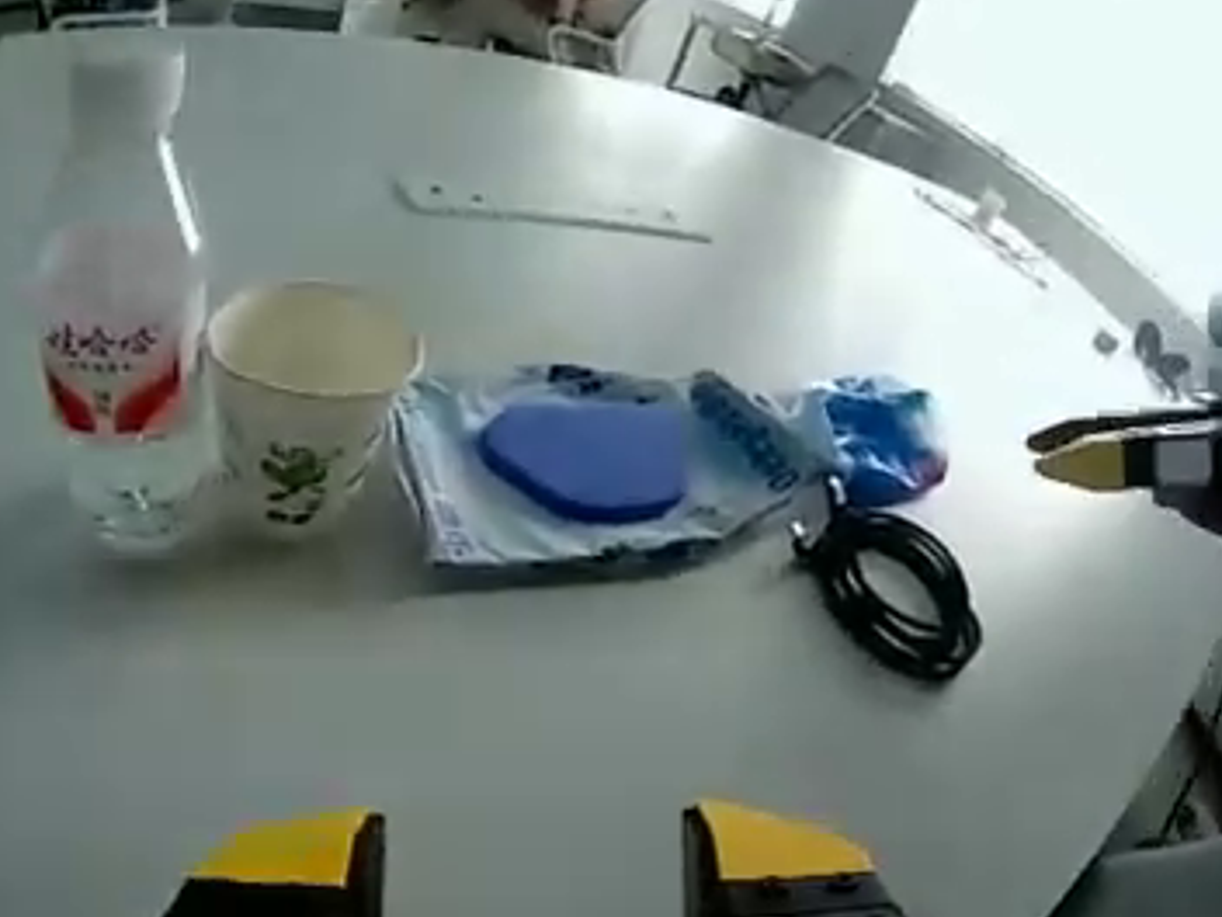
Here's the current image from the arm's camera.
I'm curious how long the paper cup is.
The span of the paper cup along its longest direction is 86mm.

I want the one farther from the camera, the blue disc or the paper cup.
Of the two, the blue disc and the paper cup, the farther is the blue disc.

